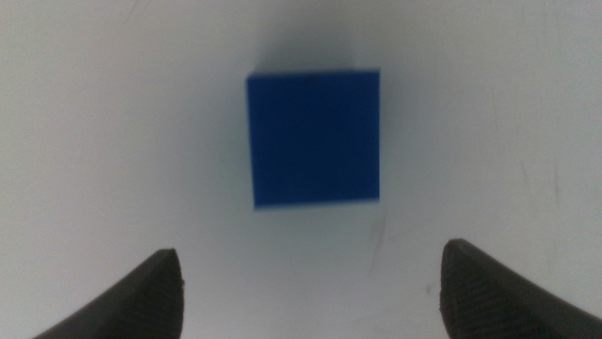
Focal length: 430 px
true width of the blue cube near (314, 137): 5 cm
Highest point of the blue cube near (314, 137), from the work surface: 5 cm
